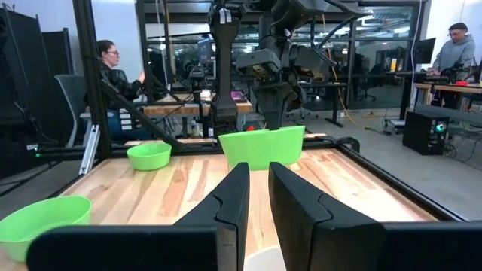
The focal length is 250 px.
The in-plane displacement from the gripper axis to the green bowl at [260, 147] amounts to 1.3 centimetres to the right and 5.9 centimetres down.
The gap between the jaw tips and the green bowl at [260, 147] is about 18.0 centimetres.
